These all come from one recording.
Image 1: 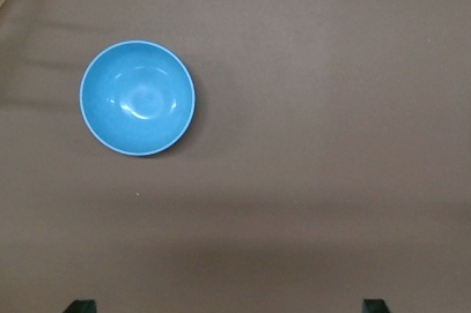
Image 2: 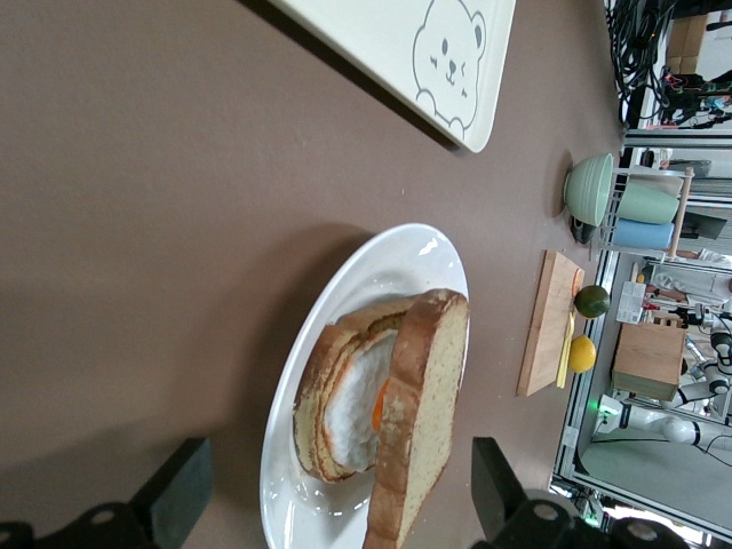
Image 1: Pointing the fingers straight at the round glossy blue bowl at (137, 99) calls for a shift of 144mm to the left and 78mm up.
